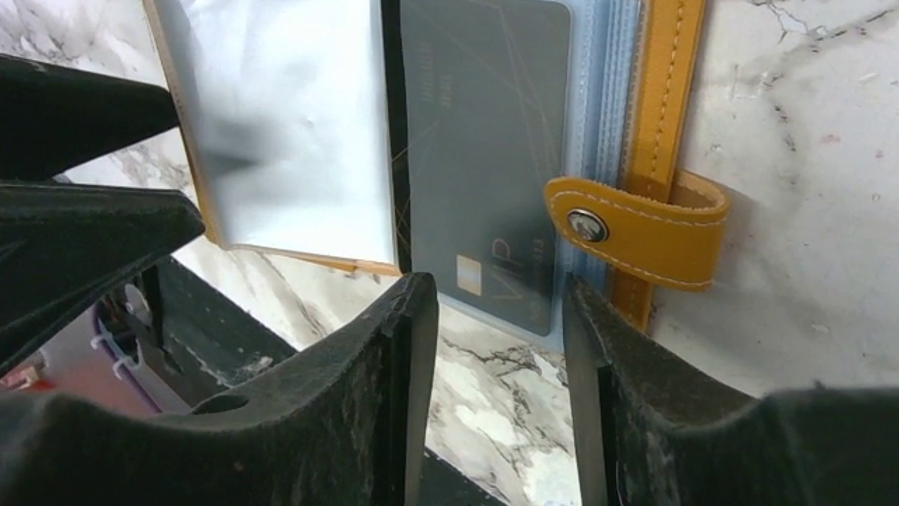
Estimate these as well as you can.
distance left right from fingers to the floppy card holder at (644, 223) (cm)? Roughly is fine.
3 centimetres right
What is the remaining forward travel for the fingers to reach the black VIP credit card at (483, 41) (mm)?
roughly 36 millimetres
